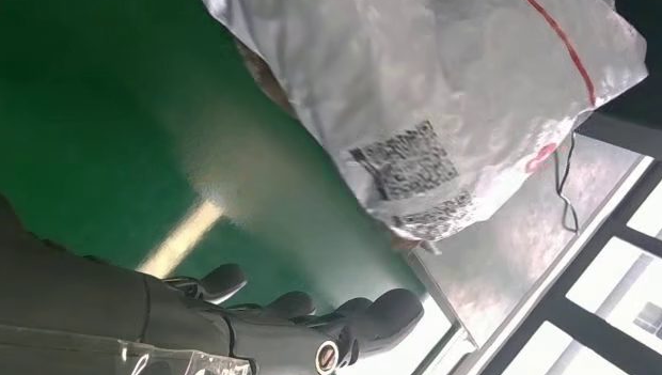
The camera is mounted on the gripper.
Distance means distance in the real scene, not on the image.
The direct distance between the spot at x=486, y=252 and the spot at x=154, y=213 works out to 15 inches.
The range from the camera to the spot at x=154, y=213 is 12 inches.
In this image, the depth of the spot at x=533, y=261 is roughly 25 inches.
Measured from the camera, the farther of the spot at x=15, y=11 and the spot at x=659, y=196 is the spot at x=659, y=196.
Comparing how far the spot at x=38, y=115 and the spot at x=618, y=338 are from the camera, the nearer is the spot at x=38, y=115.
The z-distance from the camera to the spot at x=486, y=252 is 22 inches.
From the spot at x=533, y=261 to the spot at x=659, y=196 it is 130 inches.
